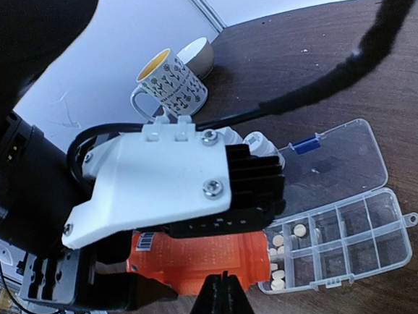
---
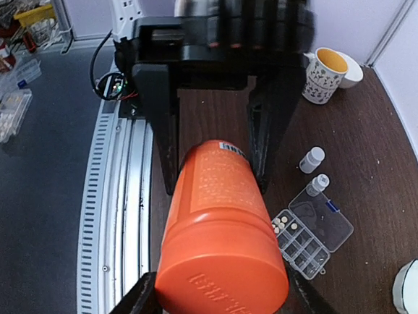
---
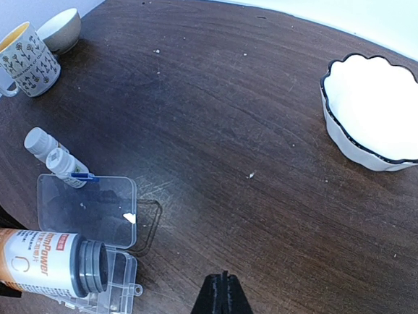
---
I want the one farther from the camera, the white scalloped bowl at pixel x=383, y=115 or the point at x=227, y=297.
The white scalloped bowl at pixel x=383, y=115 is farther.

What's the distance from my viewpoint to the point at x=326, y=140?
Close to 233 millimetres.

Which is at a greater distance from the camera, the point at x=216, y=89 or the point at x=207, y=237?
The point at x=216, y=89 is more distant.

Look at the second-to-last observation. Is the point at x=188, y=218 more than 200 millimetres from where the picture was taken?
No.

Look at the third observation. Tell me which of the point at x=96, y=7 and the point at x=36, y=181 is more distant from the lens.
The point at x=96, y=7 is farther.

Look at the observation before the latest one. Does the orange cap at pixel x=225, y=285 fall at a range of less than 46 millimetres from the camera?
No.

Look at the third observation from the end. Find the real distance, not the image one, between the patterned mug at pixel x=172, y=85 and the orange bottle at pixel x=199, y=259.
About 331 millimetres.

